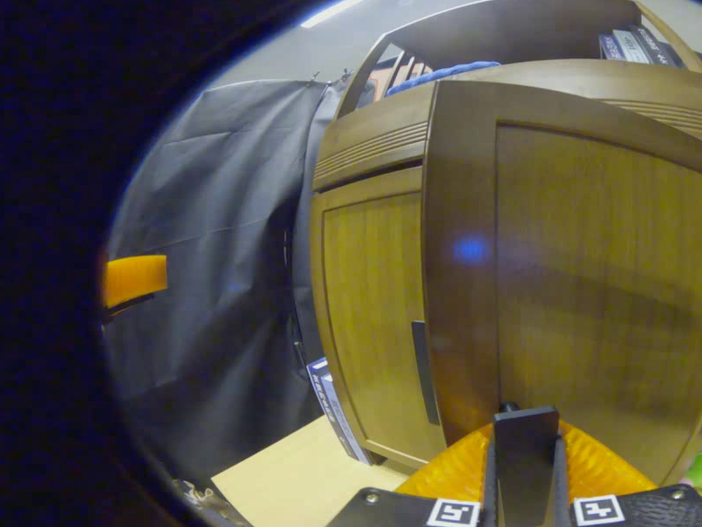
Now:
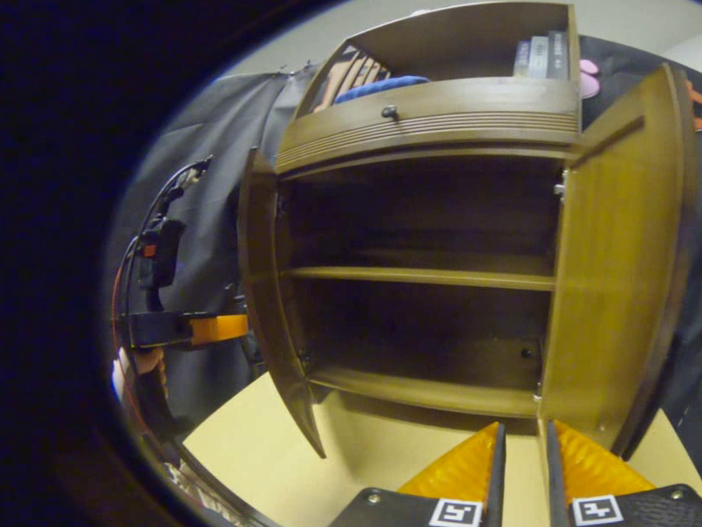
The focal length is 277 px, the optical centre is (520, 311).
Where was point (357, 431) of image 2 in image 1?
hidden
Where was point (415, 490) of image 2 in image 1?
on the gripper
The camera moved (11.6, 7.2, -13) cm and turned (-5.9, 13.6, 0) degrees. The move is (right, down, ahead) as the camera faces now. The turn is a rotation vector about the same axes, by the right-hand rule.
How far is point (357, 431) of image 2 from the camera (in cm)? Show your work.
Match in image 1: hidden, so can't triangulate
Depth ~ 54.1 cm
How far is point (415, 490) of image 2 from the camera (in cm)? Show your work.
Match in image 1: it moves with the camera, so can't triangulate
Depth ~ 7.9 cm
